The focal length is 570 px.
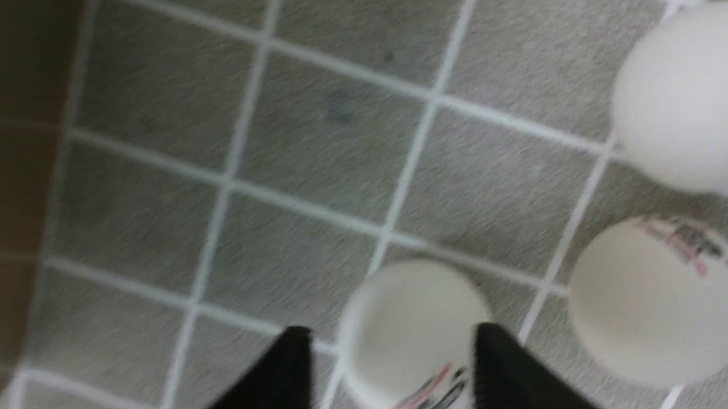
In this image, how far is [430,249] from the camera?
0.170m

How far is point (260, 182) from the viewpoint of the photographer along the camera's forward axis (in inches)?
6.72

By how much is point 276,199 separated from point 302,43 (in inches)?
1.80

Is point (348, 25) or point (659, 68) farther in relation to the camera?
point (348, 25)

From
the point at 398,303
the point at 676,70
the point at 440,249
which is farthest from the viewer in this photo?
the point at 440,249

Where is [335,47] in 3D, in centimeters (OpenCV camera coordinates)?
(-0.8, -4.4, 15.9)

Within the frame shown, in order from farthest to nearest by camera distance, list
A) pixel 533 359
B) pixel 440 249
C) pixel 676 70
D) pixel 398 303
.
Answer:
pixel 440 249 → pixel 398 303 → pixel 676 70 → pixel 533 359

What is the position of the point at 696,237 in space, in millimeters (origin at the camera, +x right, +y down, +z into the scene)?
(79, 8, 135)

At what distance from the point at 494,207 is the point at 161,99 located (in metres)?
0.102

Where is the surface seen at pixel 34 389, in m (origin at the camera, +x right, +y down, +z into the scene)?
(-0.114, 0.064, 0.198)

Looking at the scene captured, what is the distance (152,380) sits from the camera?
0.625 feet

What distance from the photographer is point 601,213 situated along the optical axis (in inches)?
6.41

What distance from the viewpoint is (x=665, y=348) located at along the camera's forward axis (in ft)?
0.447

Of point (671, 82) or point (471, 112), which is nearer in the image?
point (671, 82)

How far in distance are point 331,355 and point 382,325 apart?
0.139 feet

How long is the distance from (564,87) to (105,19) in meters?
0.130

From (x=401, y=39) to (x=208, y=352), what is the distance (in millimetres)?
116

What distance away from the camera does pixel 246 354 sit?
184 millimetres

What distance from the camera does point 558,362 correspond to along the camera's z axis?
17.5 centimetres

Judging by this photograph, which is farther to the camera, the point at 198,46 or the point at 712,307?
the point at 198,46

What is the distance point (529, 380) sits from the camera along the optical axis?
89 millimetres

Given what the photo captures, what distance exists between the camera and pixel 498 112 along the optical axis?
0.522ft

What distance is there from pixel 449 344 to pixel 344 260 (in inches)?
1.76
